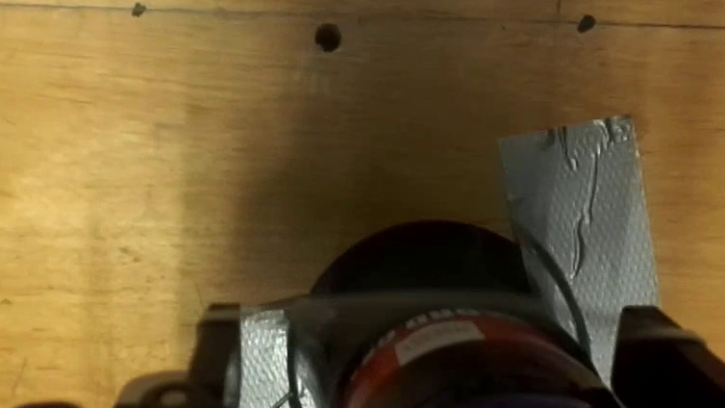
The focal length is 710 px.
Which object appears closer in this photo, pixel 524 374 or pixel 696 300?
pixel 524 374

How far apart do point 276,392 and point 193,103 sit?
0.369ft

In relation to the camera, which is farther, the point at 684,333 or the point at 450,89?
the point at 450,89

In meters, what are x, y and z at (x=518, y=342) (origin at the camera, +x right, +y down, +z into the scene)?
(0.036, 0.033, 0.170)

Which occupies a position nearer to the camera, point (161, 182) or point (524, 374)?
point (524, 374)

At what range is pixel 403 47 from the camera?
0.834ft

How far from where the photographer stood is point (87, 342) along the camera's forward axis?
26.3 centimetres

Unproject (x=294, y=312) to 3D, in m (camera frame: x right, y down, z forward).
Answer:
(-0.025, 0.040, 0.260)

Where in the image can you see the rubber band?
(409, 298)

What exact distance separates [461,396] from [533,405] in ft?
0.048

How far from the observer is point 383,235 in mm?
259

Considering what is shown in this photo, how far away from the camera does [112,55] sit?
0.251 metres

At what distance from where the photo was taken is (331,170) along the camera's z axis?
25.9 cm

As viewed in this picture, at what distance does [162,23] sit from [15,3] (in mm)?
54

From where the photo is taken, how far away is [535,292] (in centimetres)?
26.0

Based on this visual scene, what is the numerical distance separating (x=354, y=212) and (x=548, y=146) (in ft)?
0.239

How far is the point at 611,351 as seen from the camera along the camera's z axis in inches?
10.54

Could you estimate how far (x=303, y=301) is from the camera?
0.260 metres
